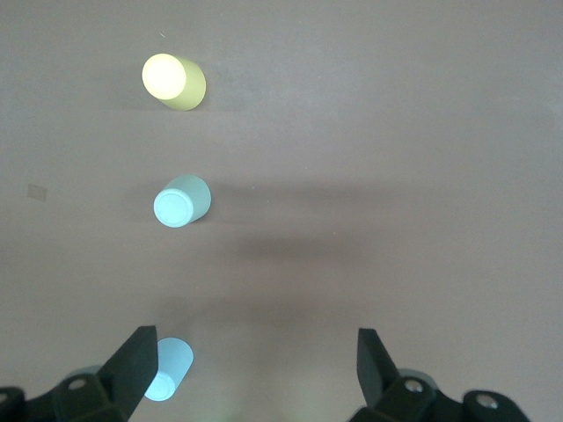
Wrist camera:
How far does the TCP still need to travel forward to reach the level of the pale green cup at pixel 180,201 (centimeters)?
The fingertips would draw level with the pale green cup at pixel 180,201 after a forward move of 31.6 cm.
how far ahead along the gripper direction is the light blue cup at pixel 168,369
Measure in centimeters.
Depth-wise, along the approach, the light blue cup at pixel 168,369 lies in front of the fingers by 34.4 cm.
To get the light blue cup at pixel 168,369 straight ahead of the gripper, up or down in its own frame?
To aim directly at the light blue cup at pixel 168,369, the end effector must shift, in its own frame, down.
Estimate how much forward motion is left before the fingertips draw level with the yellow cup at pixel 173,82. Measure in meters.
Ignoring sideways offset, the yellow cup at pixel 173,82 is ahead of the fingertips along the gripper's pointing direction by 0.298 m.
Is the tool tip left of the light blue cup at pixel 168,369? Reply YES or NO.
NO
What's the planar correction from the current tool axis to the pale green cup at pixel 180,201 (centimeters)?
Aligning the claw with the pale green cup at pixel 180,201 in the tool frame takes 12.9 cm left and 3.8 cm up.
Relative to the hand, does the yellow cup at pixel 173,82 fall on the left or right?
Relative to the end effector, the yellow cup at pixel 173,82 falls on the left.
